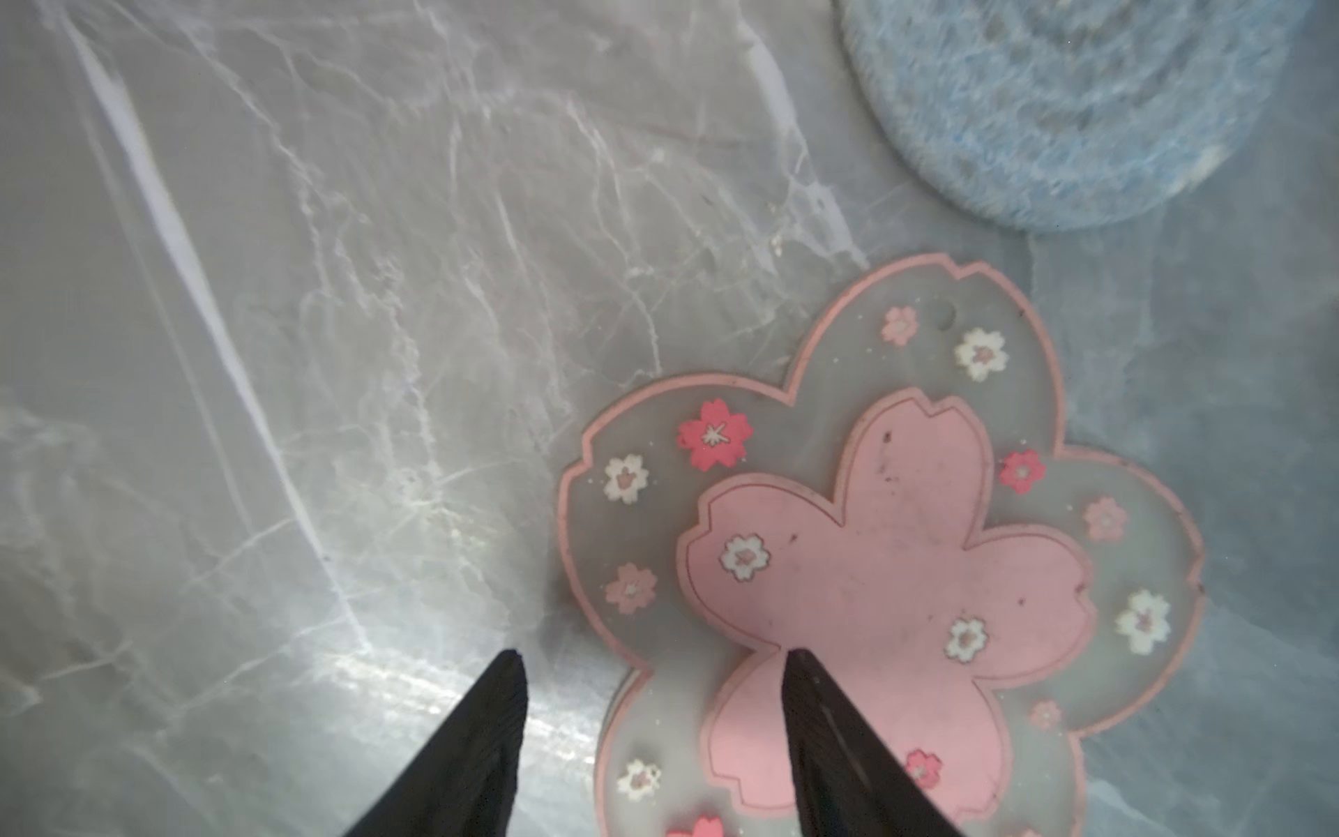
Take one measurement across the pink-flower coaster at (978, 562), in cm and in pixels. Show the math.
True size ≈ 15.9 cm
Opposite edges: (561, 548), (1200, 543)
Apparent size = √((1200 − 561)² + (548 − 543)²) = 639 px
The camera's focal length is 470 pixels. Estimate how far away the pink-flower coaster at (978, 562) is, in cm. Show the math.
Depth = focal length × true size ÷ apparent size = 470 × 15.9 ÷ 639 = 11.7 cm
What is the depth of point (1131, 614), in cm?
11.8
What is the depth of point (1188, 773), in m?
0.122
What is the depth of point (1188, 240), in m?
0.113
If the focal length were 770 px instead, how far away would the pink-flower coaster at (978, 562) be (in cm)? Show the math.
Depth = focal length × true size ÷ apparent size = 770 × 15.9 ÷ 639 = 19.2 cm
